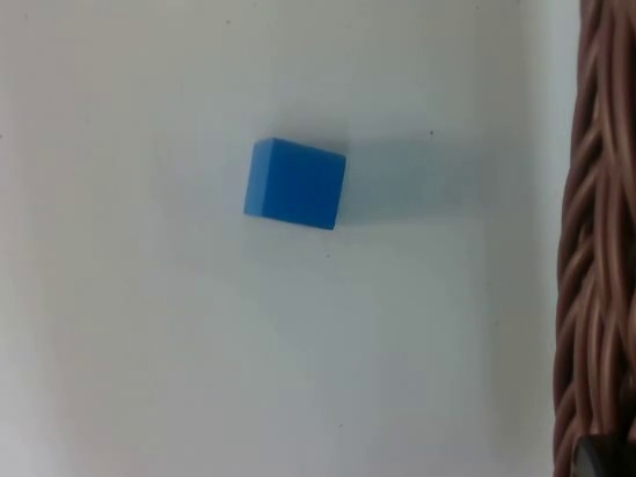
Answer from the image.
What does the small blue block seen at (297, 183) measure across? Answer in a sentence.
The real width of the small blue block seen at (297, 183) is roughly 3.7 cm.
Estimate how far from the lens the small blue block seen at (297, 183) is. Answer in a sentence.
Measured from the camera, the small blue block seen at (297, 183) is 26.2 cm away.
